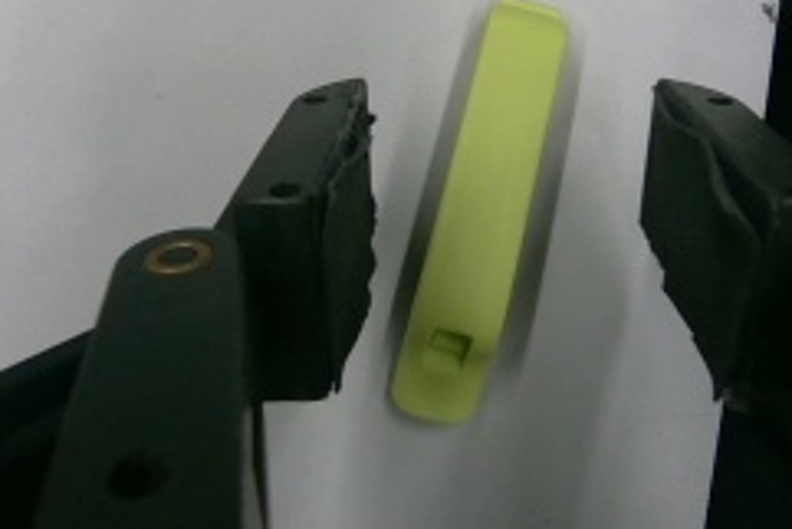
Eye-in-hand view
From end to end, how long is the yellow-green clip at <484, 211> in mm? 67mm.
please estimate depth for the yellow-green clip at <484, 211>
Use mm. 106mm.
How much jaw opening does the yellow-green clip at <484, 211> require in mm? 13mm.
